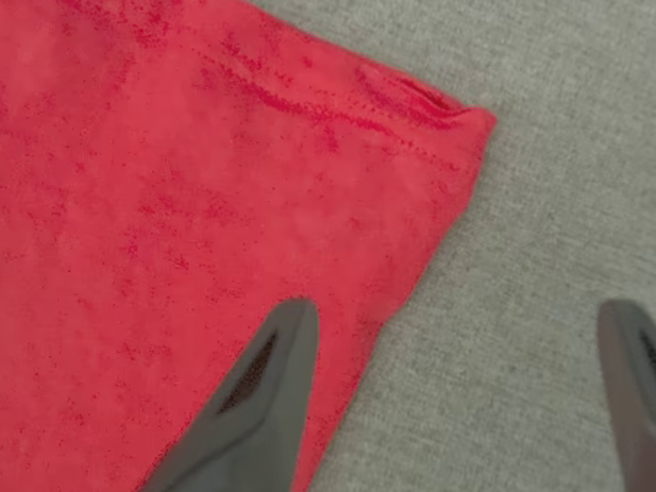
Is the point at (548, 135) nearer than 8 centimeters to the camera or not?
no
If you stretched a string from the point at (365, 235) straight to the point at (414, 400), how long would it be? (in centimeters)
4 centimeters
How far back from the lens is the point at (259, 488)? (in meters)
0.08 meters, roughly.
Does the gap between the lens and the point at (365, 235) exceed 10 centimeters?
yes
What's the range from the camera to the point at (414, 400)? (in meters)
It's about 0.18 meters away.
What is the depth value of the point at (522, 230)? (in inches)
Maybe 7 inches.
